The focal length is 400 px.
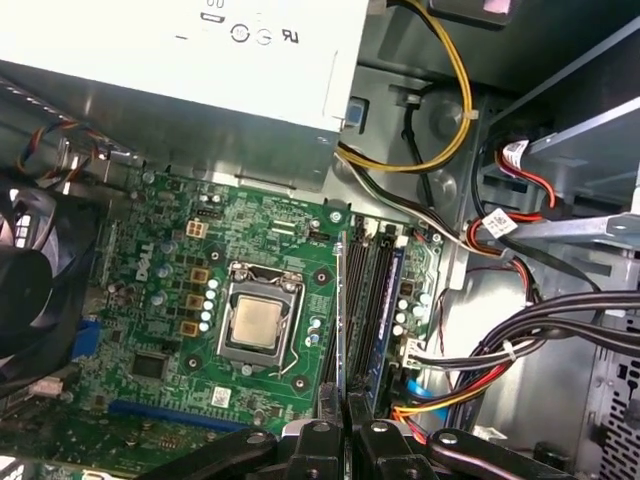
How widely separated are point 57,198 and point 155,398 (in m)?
0.153

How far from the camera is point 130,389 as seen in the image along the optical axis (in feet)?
0.886

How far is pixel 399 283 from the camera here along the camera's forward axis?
0.815ft

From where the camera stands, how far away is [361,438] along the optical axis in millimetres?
102

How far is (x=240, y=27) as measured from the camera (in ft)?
0.442

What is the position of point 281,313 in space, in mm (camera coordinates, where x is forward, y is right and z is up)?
(270, -25, -46)

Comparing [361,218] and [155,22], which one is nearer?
[155,22]

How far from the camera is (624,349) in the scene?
0.190m

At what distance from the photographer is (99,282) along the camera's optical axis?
0.270 meters

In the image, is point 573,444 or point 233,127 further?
point 573,444

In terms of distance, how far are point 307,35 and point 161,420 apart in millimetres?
245

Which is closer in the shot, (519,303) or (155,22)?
(155,22)

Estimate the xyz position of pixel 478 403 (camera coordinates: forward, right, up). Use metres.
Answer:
(0.227, 0.092, -0.091)

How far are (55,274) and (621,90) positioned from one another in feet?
0.914

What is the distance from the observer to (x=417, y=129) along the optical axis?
0.294m

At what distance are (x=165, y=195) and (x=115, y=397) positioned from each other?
14.3cm

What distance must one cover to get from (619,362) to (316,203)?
25.6 centimetres

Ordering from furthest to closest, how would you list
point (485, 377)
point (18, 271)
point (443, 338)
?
point (443, 338) > point (485, 377) > point (18, 271)

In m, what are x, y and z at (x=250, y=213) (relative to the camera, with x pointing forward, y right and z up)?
(0.276, -0.047, 0.022)

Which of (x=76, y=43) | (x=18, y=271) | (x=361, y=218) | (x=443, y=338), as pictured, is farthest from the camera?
(x=443, y=338)

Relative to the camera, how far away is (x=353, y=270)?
27.3 cm

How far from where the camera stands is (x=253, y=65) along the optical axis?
0.135 meters

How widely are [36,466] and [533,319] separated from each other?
0.334 meters
